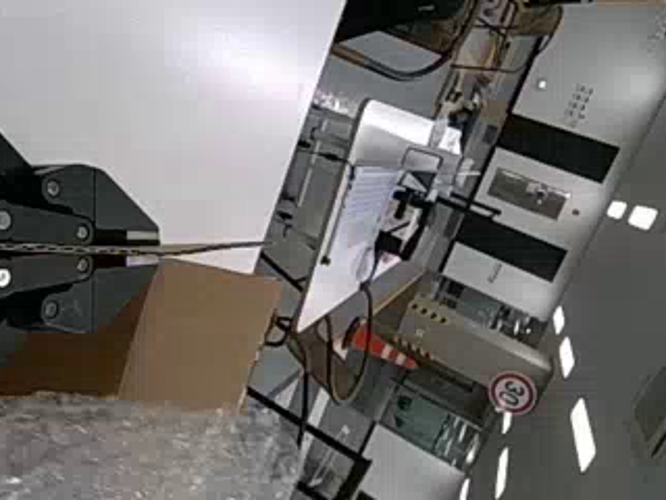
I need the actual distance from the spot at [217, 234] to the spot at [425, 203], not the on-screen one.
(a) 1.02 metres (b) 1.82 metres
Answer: a
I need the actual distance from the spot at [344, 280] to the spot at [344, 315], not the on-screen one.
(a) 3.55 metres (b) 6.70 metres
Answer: a
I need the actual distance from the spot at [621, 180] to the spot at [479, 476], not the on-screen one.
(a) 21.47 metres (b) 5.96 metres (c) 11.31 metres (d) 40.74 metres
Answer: b
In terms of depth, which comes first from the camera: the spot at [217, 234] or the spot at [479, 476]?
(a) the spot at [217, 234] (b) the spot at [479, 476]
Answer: a
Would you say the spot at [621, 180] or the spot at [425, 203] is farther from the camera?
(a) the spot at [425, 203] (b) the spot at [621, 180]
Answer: b
